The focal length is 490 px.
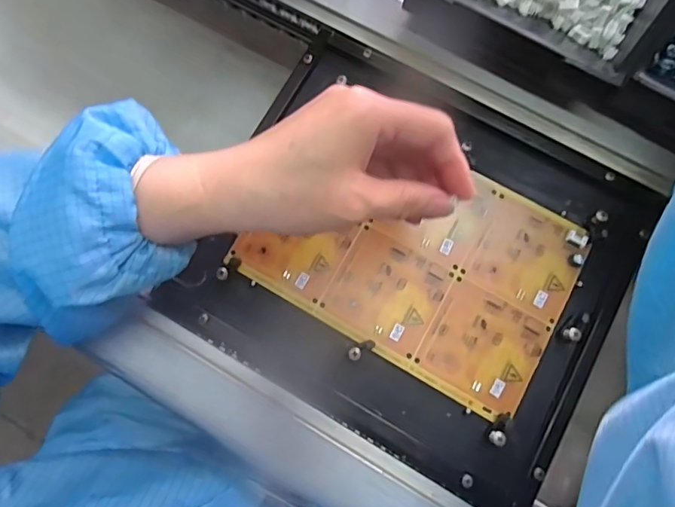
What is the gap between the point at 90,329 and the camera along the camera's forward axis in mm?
273

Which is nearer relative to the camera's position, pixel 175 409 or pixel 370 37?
pixel 175 409

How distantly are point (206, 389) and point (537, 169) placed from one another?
10.85 inches

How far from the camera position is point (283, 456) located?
32.5 centimetres

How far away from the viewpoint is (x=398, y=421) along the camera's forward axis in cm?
32.4

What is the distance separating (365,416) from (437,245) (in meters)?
0.122

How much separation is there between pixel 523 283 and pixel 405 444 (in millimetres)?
130

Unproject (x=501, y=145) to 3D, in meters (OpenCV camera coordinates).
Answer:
(0.119, -0.079, 0.360)

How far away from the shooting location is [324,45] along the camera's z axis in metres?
0.356

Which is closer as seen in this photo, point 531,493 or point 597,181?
point 531,493

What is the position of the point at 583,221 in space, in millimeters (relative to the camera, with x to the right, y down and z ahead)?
(168, -23, 346)

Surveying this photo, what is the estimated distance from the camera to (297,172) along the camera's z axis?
0.218 meters

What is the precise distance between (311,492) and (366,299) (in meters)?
0.124

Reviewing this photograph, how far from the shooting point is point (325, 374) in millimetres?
330

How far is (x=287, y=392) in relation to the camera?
0.332 meters

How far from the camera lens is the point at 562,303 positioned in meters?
0.338

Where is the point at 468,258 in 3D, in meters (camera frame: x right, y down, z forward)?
(0.089, 0.003, 0.340)

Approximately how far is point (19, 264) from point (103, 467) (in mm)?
156

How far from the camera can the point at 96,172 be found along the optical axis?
0.211 m
